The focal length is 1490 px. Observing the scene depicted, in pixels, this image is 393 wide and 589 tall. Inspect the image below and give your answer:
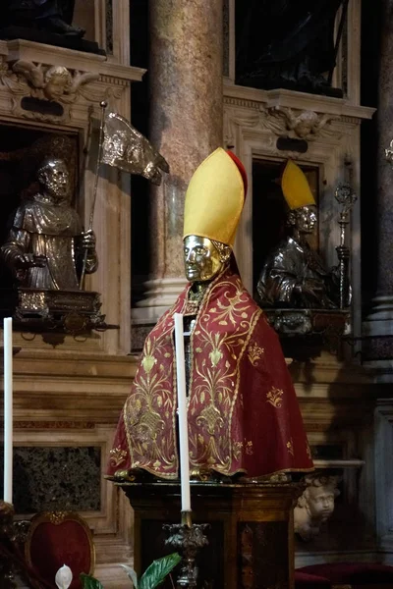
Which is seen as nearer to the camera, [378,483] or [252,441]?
[252,441]

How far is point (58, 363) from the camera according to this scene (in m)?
9.37

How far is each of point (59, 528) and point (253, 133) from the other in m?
4.32

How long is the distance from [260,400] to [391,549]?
4267mm

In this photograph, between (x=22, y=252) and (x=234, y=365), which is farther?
(x=22, y=252)

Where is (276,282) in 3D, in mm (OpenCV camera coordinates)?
(580, -89, 10820)

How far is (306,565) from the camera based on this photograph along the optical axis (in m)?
10.6

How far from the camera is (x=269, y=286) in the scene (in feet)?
35.6

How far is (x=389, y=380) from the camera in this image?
1137 centimetres

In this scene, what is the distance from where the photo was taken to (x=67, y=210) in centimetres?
965

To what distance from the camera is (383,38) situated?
11.9 m

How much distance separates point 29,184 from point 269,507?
353 centimetres

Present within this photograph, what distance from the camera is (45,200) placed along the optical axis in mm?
9578

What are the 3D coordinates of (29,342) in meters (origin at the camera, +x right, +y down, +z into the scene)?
(-1.05, 0.30, 9.38)

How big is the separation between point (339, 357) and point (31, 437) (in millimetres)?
3019

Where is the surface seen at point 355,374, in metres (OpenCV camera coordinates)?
(1.20, 0.61, 11.29)

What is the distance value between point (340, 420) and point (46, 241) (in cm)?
294

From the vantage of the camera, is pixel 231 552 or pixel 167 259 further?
pixel 167 259

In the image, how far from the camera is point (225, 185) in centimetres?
773

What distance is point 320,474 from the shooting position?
10852 millimetres

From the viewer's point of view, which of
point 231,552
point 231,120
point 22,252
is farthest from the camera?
point 231,120

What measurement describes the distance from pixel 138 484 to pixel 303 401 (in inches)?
150

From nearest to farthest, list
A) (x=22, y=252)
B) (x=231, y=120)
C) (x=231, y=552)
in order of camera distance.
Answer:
1. (x=231, y=552)
2. (x=22, y=252)
3. (x=231, y=120)
